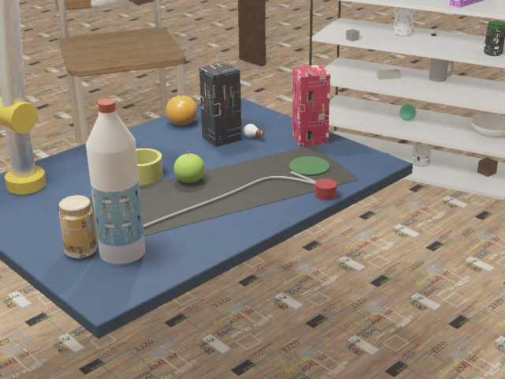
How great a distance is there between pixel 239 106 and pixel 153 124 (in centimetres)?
27.0

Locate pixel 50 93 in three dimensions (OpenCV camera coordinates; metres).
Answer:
(-0.991, -0.471, 3.971)

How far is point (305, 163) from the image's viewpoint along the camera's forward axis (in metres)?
1.884

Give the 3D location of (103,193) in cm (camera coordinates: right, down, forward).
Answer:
(-26.8, 0.6, 145.7)

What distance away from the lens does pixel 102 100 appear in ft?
4.669

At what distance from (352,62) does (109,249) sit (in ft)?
6.504

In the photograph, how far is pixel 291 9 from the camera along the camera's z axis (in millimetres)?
5216

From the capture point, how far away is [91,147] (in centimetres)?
142.8

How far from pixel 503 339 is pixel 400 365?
0.320 m

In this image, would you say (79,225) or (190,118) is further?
(190,118)

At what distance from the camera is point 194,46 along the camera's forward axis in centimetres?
457.7

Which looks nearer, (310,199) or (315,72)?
(310,199)

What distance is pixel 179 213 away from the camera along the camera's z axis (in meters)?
1.684

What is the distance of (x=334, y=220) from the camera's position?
2843 millimetres

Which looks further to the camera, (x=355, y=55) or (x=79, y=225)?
(x=355, y=55)

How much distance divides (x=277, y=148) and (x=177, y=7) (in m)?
3.556

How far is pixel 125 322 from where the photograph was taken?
1405 millimetres
